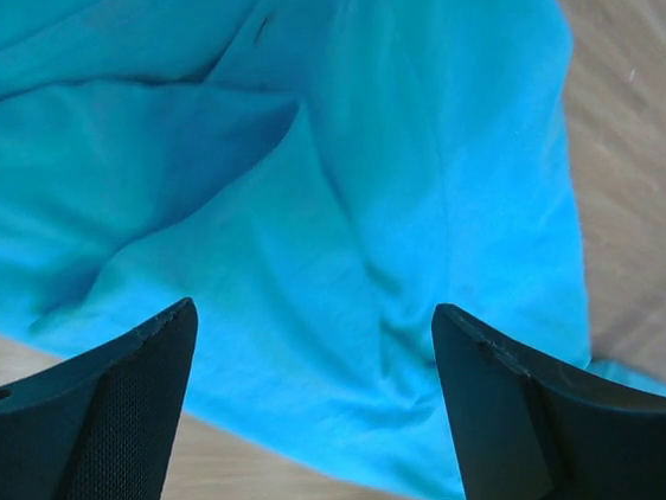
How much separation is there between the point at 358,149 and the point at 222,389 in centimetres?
12.2

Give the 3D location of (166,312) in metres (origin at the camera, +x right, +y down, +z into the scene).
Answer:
(-0.049, 0.018, 0.136)

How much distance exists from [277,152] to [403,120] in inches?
1.78

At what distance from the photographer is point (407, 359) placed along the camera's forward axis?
0.766ft

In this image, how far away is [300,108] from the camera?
0.152m

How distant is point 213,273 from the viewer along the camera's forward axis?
0.565 feet

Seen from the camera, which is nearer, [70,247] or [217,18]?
[217,18]

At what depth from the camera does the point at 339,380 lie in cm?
22.3

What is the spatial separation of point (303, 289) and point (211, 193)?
54 mm

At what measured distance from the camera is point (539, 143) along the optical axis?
0.184m

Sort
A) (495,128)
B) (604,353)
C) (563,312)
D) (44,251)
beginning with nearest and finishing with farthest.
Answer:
1. (44,251)
2. (495,128)
3. (563,312)
4. (604,353)

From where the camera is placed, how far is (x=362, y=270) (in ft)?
0.625

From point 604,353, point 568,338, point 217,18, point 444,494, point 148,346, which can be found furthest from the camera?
point 444,494

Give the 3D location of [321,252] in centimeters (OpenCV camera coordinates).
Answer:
(-0.4, 0.1, 18.0)

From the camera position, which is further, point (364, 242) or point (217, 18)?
point (364, 242)

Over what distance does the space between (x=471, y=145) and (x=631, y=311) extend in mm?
203

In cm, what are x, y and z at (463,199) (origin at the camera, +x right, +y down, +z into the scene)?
(5.3, -2.1, 19.1)

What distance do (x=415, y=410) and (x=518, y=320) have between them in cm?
7.6

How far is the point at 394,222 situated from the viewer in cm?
18.2

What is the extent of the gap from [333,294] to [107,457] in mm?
116

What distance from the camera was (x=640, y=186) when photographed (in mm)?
227

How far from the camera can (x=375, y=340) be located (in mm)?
215
